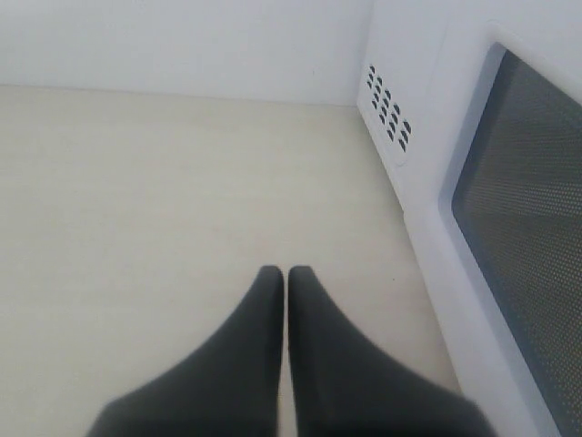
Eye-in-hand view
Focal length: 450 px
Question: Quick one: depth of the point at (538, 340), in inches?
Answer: 9.8 inches.

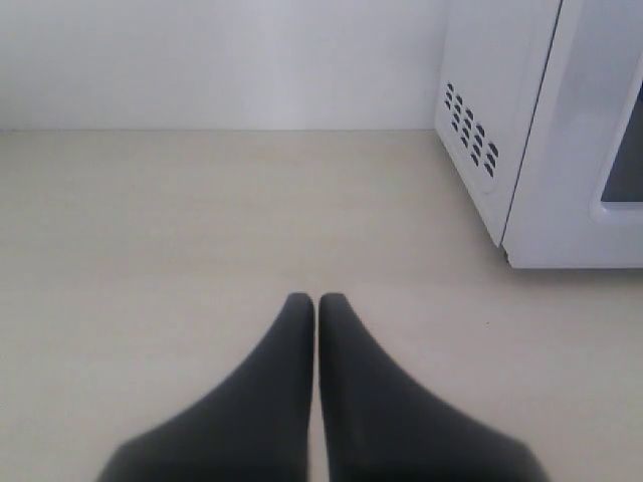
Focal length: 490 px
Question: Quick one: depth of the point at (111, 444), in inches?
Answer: 11.5 inches.

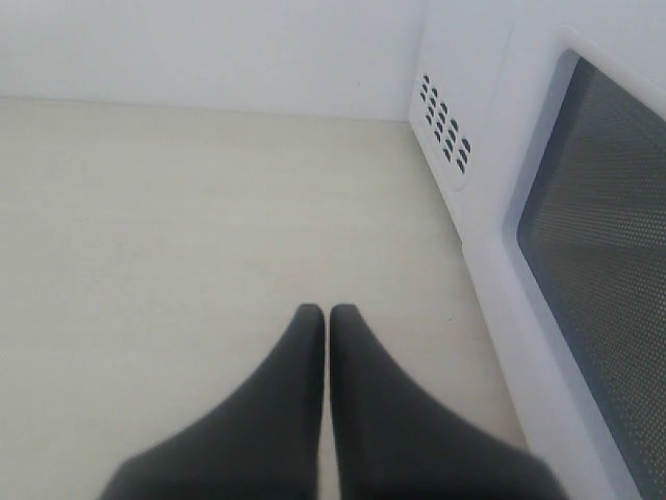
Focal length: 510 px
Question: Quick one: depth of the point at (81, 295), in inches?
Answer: 14.6 inches.

